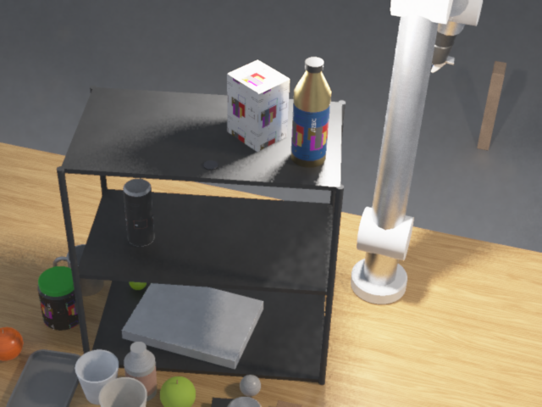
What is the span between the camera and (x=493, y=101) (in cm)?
351.9

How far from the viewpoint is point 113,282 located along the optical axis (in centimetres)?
211.9

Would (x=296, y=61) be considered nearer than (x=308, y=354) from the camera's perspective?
No

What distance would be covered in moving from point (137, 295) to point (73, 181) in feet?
1.54

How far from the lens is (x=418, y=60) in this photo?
1.80 m

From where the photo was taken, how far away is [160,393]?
1.84m

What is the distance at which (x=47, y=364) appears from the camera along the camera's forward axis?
1.94 meters

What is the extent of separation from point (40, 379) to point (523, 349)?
1014 mm

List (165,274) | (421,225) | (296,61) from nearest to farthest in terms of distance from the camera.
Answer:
(165,274)
(421,225)
(296,61)

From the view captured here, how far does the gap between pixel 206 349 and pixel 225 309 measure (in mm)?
123

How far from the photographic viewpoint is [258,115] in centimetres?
162.2

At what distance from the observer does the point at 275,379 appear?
192.7 cm

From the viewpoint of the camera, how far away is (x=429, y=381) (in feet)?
6.35

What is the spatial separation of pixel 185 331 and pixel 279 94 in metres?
0.60

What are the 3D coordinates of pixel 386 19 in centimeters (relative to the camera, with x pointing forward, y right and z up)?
(446.0, 54.8, 86.9)

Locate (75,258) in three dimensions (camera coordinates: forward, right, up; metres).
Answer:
(1.747, -0.362, -0.101)

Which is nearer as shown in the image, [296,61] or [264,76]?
[264,76]
